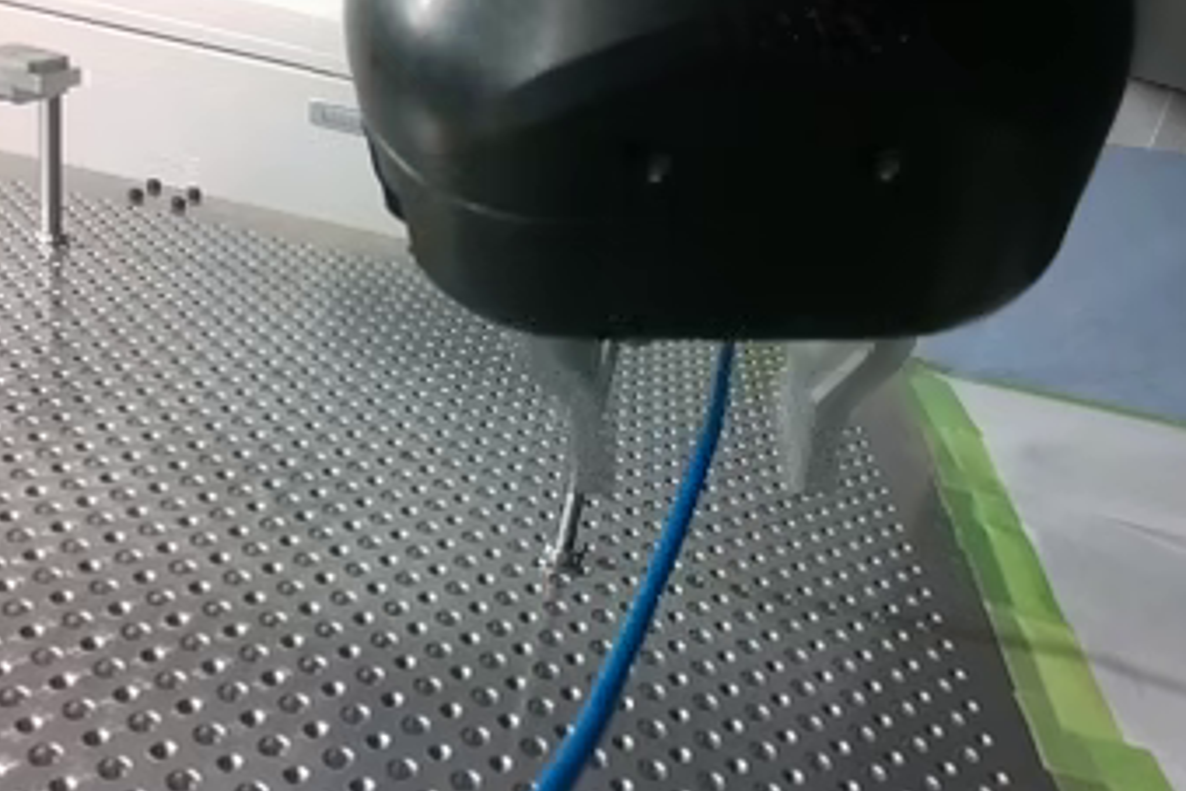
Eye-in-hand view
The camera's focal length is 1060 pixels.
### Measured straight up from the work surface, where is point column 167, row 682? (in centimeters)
0.0 centimetres

